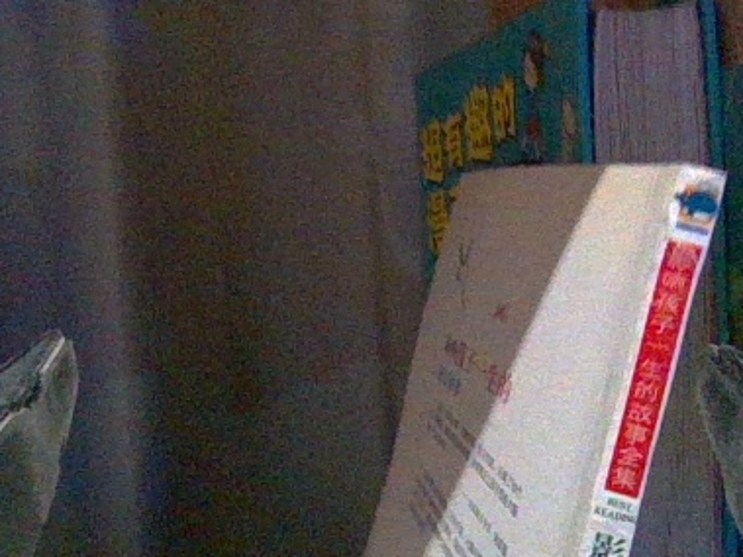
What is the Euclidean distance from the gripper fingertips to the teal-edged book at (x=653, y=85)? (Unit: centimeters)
Roughly 17.7 cm.
